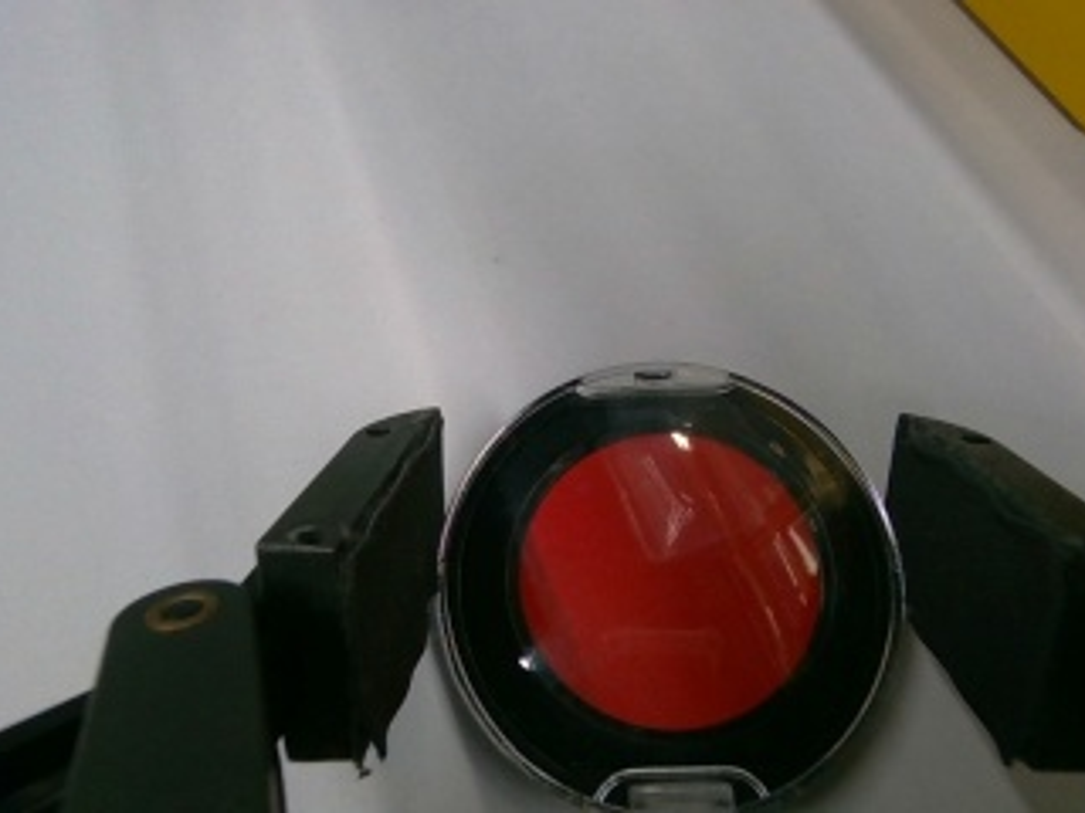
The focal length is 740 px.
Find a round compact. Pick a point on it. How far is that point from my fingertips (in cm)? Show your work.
Where the fingertips would meet: pixel (650, 449), depth: about 11.2 cm
Round compact: pixel (673, 587), depth: about 8.1 cm
Forward = object depth - fingertip depth = 8.1 - 11.2 = -3.1 cm
Right of the fingertips: about 0.0 cm
Down from the fingertips: about 1.3 cm
Distance = sqrt(forward^2 + right^2 + down^2) = sqrt((-3.1)^2 + 0.0^2 + 1.3^2) = 3.4 cm
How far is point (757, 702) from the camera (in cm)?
7.6
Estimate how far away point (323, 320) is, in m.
0.13
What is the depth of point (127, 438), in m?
0.12
